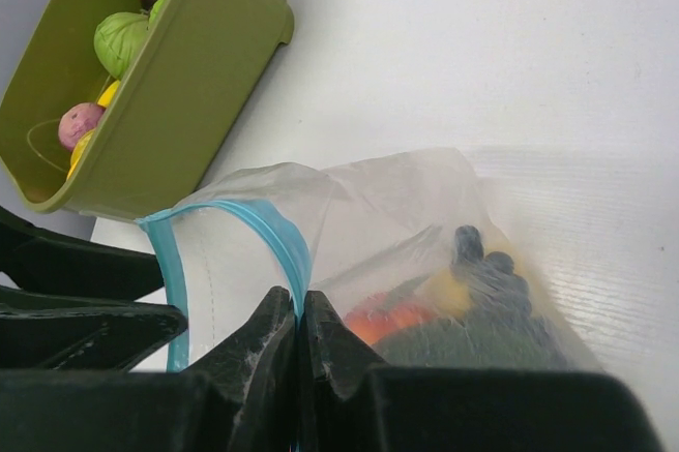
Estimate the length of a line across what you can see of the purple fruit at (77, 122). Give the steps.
Physical size ≈ 6.6 cm
Endpoints: (60, 140), (95, 105)
Size in pixels = √((95 - 60)² + (140 - 105)²) = 49 px
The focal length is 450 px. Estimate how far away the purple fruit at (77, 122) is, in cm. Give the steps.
Distance from the camera = focal length × physical size / size in pixels = 450 × 6.6 / 49 = 60.6 cm
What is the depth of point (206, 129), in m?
0.520
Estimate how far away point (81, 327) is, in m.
0.196
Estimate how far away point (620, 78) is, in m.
0.332
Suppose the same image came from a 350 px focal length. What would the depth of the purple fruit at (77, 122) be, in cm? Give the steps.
Distance from the camera = focal length × physical size / size in pixels = 350 × 6.6 / 49 = 47.1 cm
